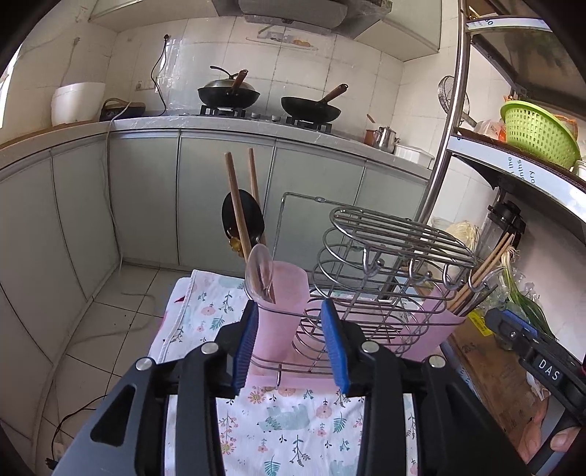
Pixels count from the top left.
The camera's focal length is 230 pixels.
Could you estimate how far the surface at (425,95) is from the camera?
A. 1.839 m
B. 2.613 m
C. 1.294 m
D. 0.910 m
D

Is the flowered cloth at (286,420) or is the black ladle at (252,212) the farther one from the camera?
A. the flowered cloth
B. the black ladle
A

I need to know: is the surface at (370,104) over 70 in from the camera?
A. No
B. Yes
A

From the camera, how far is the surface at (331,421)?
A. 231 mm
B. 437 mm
A

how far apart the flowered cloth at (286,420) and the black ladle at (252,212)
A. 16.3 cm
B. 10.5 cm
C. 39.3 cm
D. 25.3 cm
D

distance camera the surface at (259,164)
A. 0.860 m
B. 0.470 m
A

